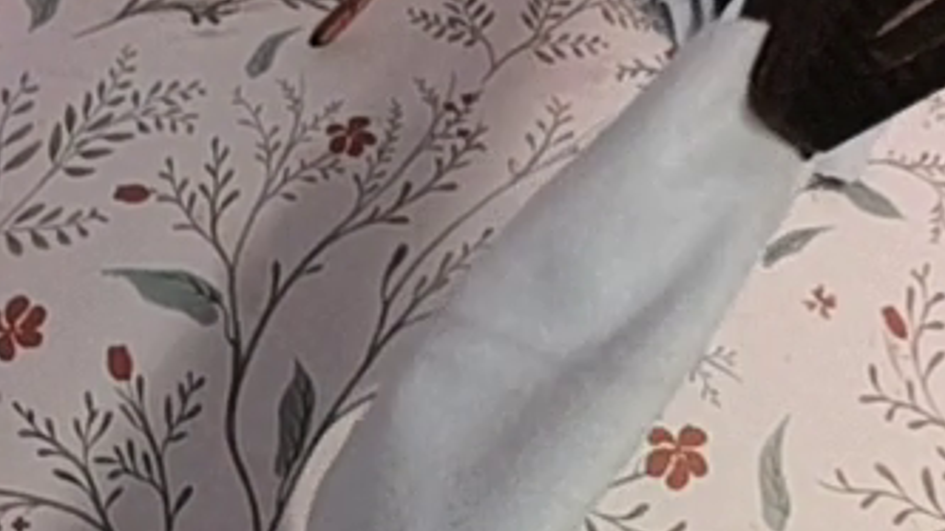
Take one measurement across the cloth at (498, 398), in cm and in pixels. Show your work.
Physical size: about 2.8 cm
Endpoints: (416, 342), (610, 475)
Size in pixels = sqrt((610 - 416)^2 + (475 - 342)^2) = 235 px
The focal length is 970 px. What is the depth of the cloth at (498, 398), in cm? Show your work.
Distance from the camera = focal length * physical size / size in pixels = 970 * 2.8 / 235 = 11.6 cm
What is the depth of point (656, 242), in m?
0.118
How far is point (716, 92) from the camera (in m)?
0.117
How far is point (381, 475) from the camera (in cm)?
11.1
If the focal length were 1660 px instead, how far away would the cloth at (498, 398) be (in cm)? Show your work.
Distance from the camera = focal length * physical size / size in pixels = 1660 * 2.8 / 235 = 19.8 cm
